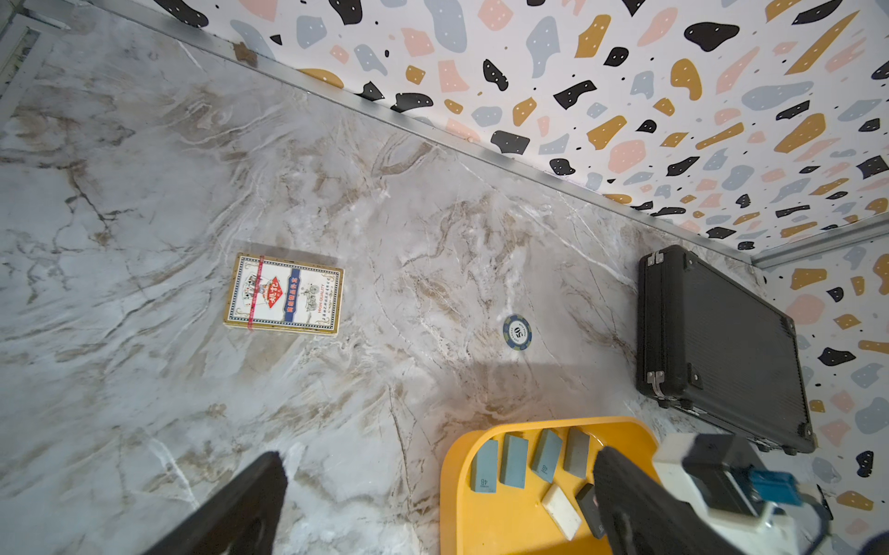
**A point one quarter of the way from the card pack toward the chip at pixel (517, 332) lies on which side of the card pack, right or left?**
right

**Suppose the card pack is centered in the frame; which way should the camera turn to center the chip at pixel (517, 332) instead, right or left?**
right

